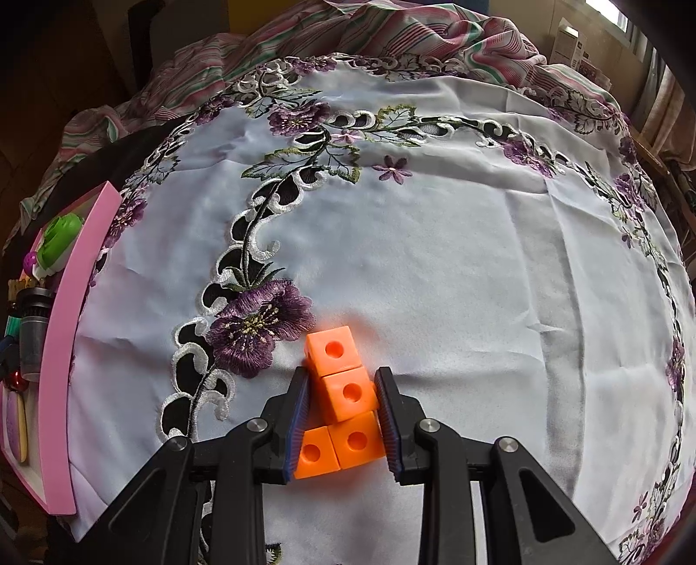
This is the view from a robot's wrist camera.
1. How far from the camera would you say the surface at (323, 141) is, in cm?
Roughly 20.0 cm.
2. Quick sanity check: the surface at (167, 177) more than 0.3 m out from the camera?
No.
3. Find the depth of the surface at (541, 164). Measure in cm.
The depth is 18.4 cm.
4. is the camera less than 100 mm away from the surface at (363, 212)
No.
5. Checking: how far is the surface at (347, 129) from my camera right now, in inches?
8.1 in, roughly.
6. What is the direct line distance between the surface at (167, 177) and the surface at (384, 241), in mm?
Straight line: 218 mm.
